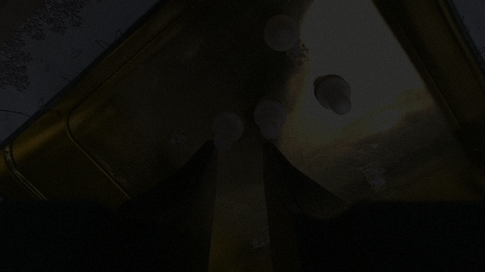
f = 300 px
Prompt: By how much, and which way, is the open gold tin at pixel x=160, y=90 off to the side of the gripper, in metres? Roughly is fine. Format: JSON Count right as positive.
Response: {"right_m": -0.04}

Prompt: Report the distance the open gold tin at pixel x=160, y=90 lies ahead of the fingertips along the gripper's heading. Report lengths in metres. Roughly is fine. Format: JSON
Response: {"answer_m": 0.02}

